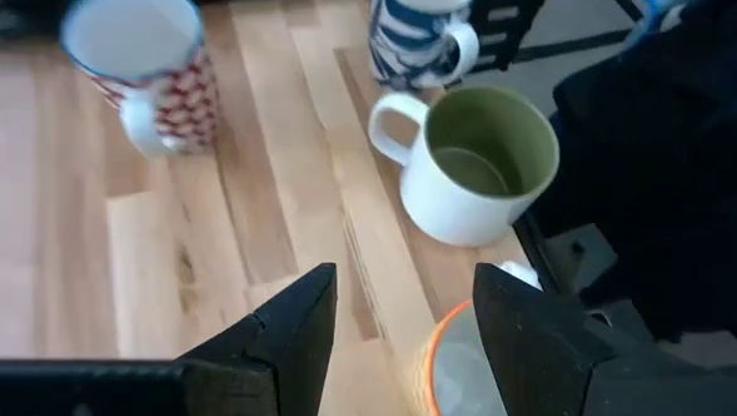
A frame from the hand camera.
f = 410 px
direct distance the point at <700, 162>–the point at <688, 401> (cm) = 70
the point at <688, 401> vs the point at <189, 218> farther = point at <189, 218>
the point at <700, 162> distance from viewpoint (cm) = 58
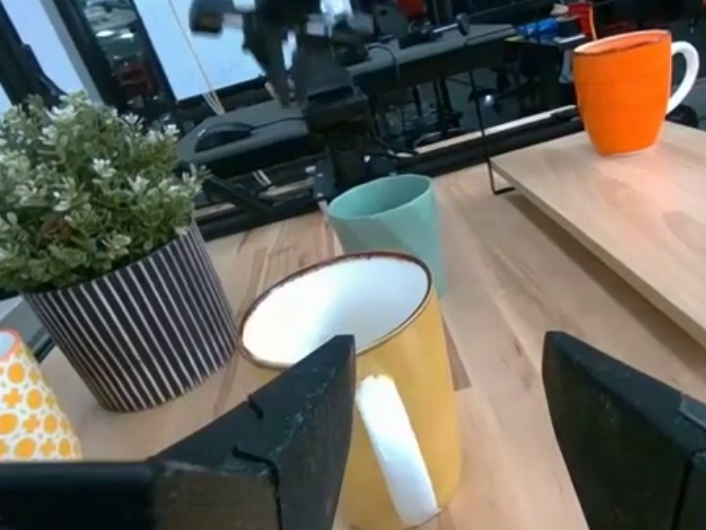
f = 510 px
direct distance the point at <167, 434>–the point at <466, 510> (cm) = 23
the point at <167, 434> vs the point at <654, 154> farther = point at <654, 154>
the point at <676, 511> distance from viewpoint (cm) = 6
